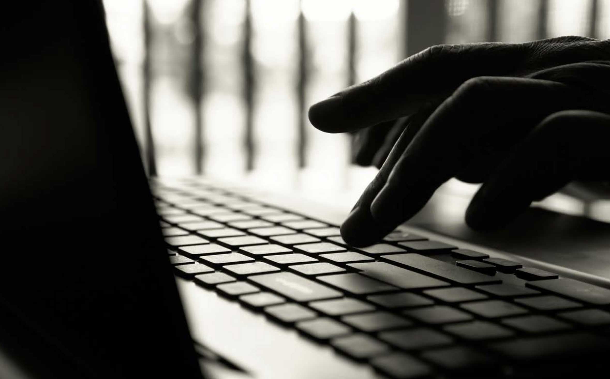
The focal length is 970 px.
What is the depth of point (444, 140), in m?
0.236
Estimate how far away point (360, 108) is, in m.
0.274
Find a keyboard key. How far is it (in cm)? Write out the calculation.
Pixel: (440, 268)
Opposite edges: (362, 264), (500, 282)
Size in the image = √((500 - 362)² + (282 - 264)²) = 139 px
Physical size ≈ 3.4 cm
Depth = focal length × physical size / size in the image = 970 × 3.4 / 139 = 23.7 cm
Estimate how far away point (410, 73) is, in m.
0.275
